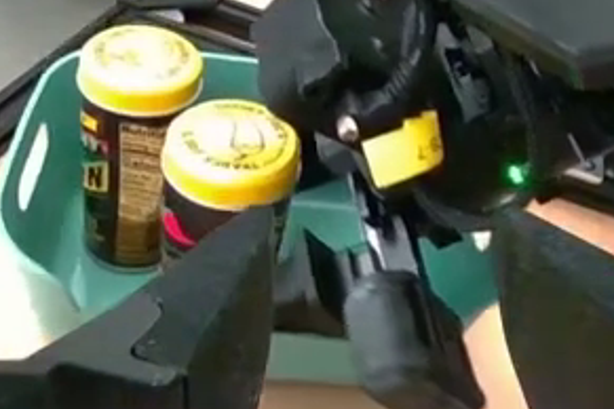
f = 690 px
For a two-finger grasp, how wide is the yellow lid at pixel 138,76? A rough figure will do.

About 48 mm

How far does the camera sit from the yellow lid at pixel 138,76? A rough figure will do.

About 266 mm

